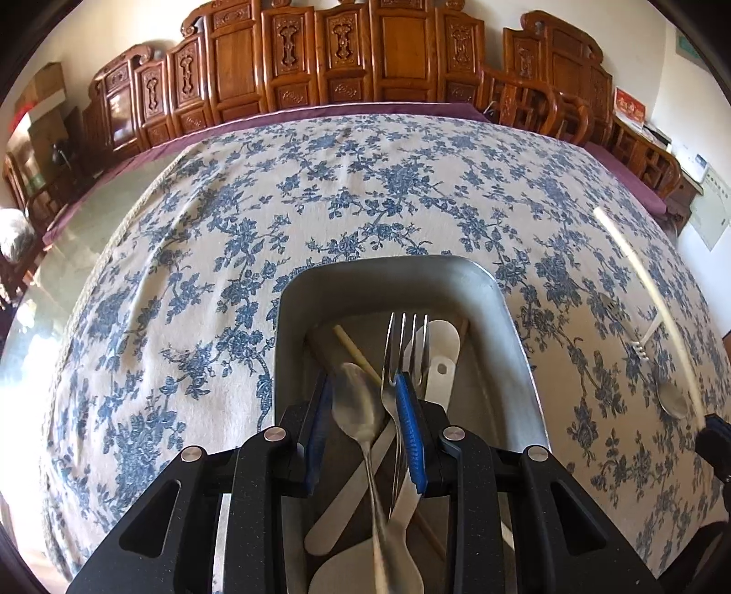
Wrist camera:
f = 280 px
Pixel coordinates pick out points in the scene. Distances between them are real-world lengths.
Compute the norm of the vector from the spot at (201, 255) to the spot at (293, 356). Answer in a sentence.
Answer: It's about 17.6 cm.
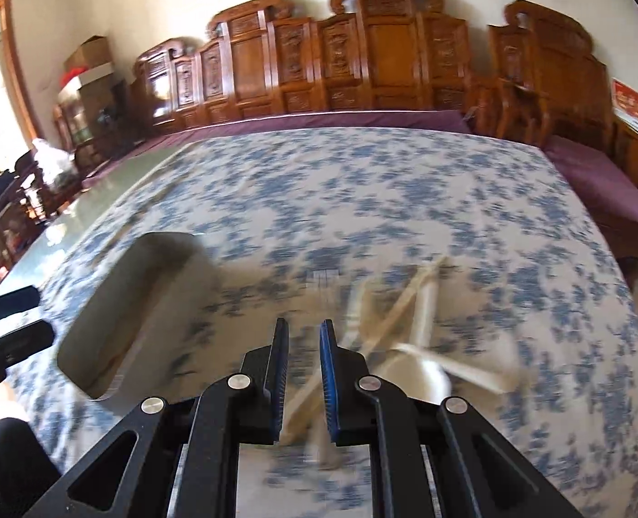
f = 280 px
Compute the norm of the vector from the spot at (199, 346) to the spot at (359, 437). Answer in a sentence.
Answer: It's about 22.4 cm.
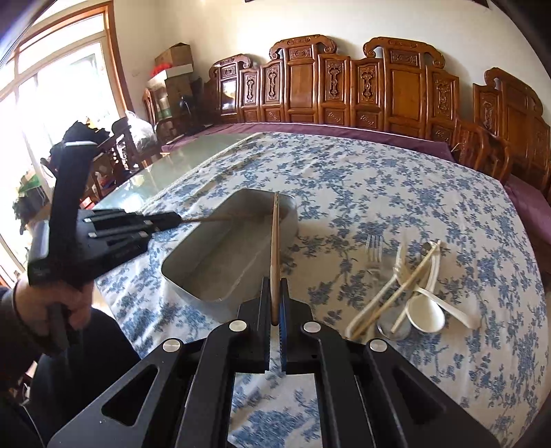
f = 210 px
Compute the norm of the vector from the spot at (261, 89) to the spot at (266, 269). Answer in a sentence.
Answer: It's about 161.9 cm.
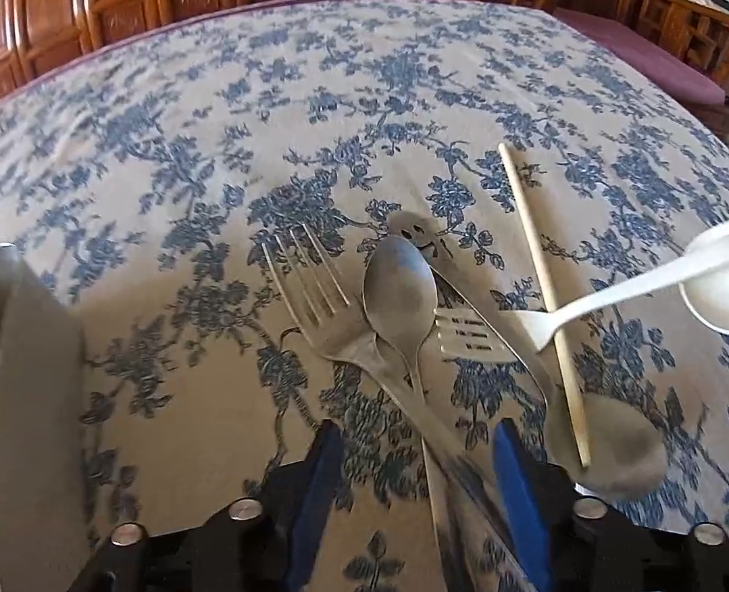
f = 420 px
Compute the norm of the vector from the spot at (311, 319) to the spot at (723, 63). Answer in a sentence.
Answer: It's about 136.3 cm.
